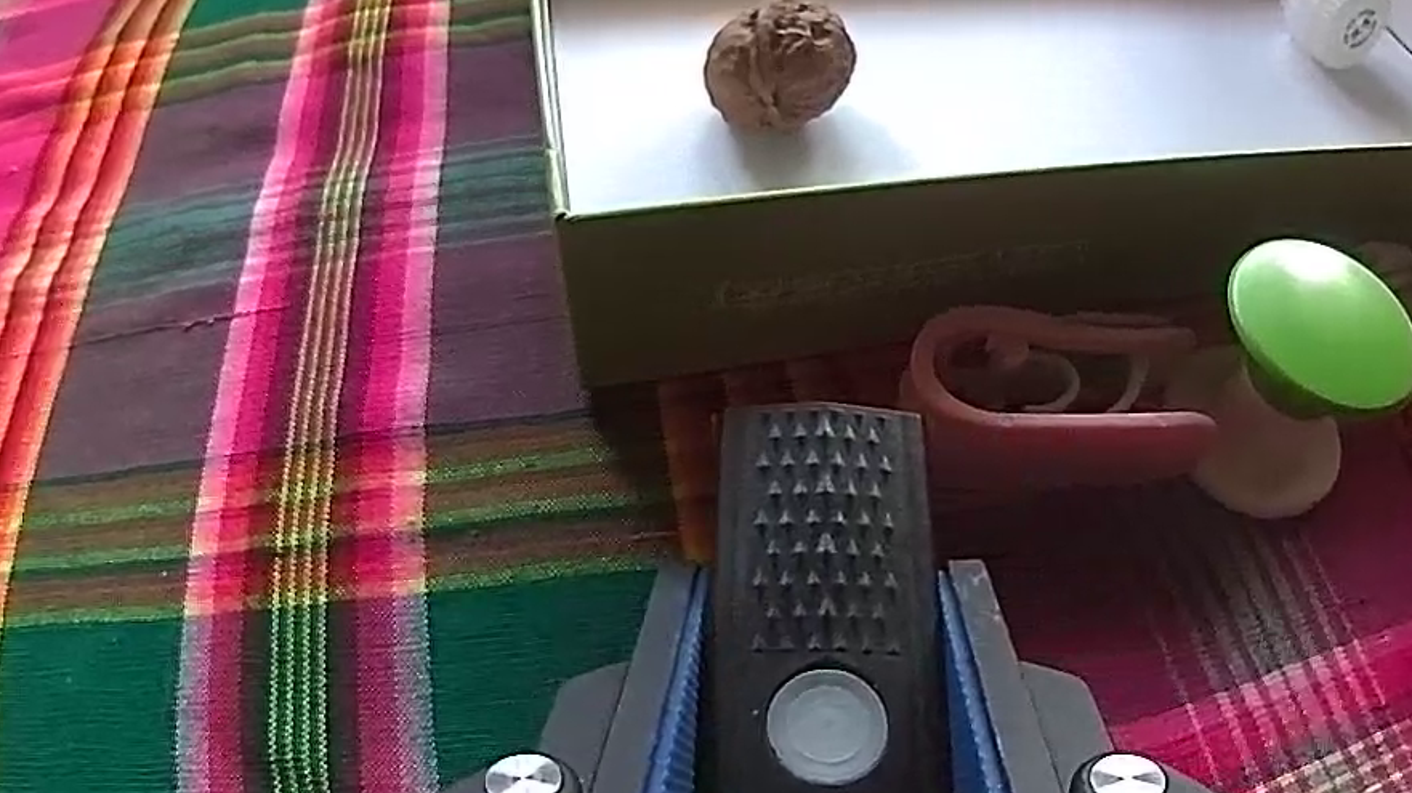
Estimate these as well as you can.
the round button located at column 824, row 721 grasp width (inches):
0.5
